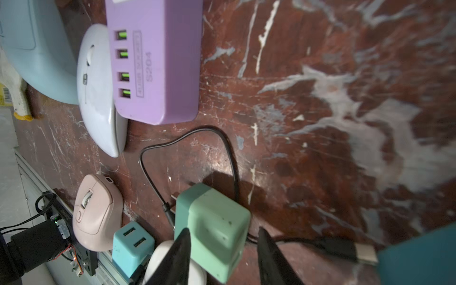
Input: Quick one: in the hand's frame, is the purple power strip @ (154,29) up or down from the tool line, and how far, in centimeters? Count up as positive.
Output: 10.0
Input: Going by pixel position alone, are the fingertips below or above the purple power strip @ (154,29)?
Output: below
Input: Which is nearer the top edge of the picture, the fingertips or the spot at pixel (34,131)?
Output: the spot at pixel (34,131)
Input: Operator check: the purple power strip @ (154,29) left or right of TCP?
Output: left
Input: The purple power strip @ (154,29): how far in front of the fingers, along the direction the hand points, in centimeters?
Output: 3.4
